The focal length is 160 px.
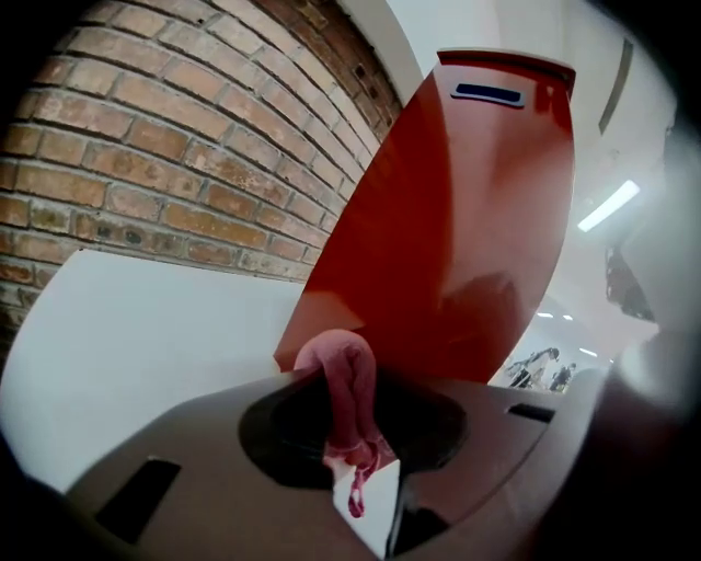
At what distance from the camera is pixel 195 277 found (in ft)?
0.837

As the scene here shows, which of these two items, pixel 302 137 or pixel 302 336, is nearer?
pixel 302 336

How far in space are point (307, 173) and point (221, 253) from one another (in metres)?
0.274

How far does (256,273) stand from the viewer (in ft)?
1.312

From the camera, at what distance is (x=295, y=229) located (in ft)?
1.373

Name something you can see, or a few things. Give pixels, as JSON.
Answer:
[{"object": "pink cloth", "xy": [345, 384]}]

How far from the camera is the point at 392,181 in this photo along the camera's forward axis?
135mm

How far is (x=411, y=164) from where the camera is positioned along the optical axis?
0.127 metres

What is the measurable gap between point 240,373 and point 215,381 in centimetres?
3.4

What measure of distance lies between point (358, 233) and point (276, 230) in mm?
312

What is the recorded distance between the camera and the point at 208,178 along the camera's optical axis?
0.717 ft

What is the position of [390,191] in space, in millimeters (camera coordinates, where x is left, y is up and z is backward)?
(-37, 82, -136)

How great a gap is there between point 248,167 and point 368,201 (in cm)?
28.9

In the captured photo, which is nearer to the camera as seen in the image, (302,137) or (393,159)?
(393,159)

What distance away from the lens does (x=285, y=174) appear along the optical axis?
1.052ft

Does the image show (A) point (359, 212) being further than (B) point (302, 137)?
No

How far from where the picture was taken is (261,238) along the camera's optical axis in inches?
14.31

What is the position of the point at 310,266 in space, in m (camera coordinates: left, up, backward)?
(0.127, 0.049, -0.531)
